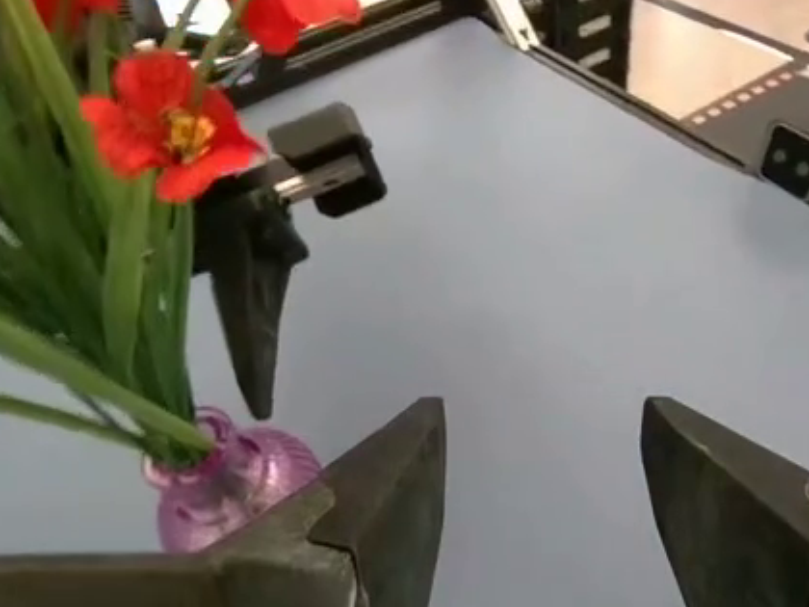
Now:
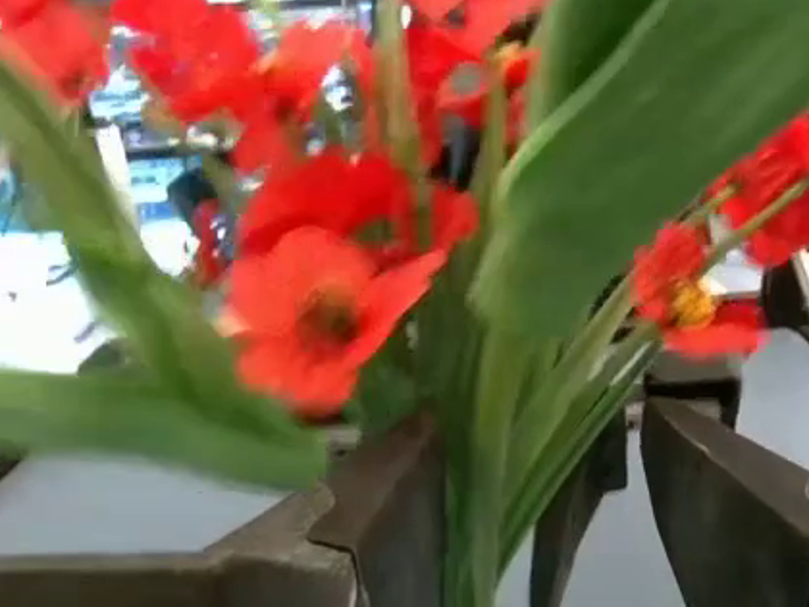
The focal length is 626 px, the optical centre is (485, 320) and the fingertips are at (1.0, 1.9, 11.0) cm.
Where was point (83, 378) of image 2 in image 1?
out of view
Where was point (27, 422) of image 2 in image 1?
out of view
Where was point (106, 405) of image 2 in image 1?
out of view
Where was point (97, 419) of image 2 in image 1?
out of view
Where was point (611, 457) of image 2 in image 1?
[276, 239]
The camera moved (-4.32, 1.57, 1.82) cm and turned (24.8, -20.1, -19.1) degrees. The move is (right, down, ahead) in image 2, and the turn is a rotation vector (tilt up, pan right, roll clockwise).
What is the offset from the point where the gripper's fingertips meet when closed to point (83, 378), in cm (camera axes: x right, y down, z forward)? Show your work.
Match in image 1: out of view, so can't triangulate
Estimated depth: about 10.3 cm
Right of the camera = (x - centre x) * depth / focal length = (83 - 485) * 10.3 / 626 = -6.6 cm
Down from the camera = (y - centre y) * depth / focal length = (378 - 320) * 10.3 / 626 = 1.0 cm
From the fingertips = (right, down, depth) - fingertips = (-6.6, 1.0, 10.3) - (1.0, 1.9, 11.0) = (-7.6, -0.9, -0.7) cm
Between the fingers? no
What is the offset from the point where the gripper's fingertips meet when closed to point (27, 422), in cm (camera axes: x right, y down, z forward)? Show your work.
Match in image 1: out of view, so can't triangulate
Estimated depth: about 9.8 cm
Right of the camera = (x - centre x) * depth / focal length = (27 - 485) * 9.8 / 626 = -7.2 cm
Down from the camera = (y - centre y) * depth / focal length = (422 - 320) * 9.8 / 626 = 1.6 cm
From the fingertips = (right, down, depth) - fingertips = (-7.2, 1.6, 9.8) - (1.0, 1.9, 11.0) = (-8.2, -0.3, -1.2) cm
Between the fingers? no
